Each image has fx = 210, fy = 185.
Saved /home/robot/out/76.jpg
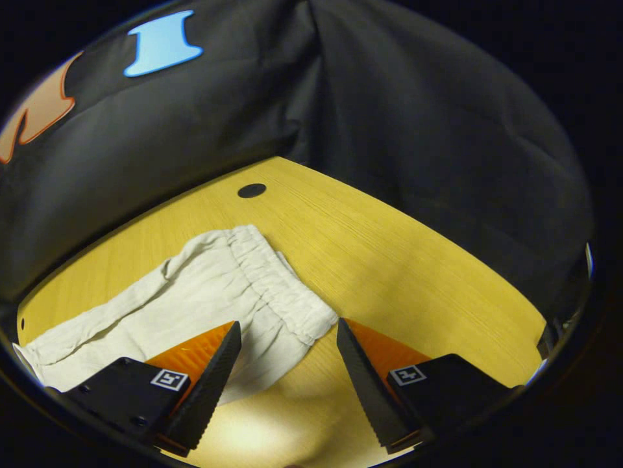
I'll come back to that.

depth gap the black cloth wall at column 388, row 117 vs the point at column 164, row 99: 28.0 centimetres
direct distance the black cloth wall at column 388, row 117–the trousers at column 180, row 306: 69.0 centimetres
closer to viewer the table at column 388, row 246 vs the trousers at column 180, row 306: the trousers
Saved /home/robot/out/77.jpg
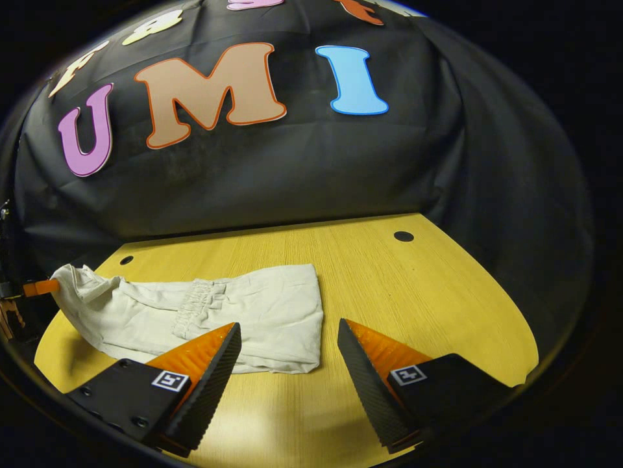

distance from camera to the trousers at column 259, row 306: 31.4 centimetres
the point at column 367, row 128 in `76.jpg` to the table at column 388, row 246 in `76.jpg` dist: 51.8 centimetres
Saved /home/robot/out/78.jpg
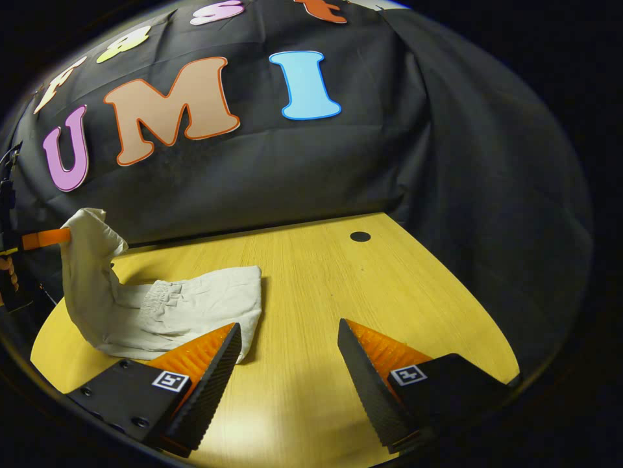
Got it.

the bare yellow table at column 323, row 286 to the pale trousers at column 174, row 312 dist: 29.9 centimetres
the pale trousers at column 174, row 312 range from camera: 30.1 centimetres
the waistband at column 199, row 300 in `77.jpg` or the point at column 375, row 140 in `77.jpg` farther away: the point at column 375, row 140 in `77.jpg`
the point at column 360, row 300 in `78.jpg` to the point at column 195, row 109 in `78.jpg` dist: 65.3 centimetres
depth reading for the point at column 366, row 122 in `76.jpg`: 55.1 centimetres
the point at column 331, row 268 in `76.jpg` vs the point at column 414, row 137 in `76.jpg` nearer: the point at column 331, row 268 in `76.jpg`
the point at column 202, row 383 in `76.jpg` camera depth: 5.6 centimetres
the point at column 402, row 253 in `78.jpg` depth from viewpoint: 46.3 centimetres
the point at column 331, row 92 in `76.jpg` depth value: 51.8 centimetres
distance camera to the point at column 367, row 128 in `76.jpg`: 56.1 centimetres
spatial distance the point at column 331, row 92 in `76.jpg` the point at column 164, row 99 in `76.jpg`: 49.9 centimetres
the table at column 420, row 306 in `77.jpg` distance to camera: 31.8 centimetres
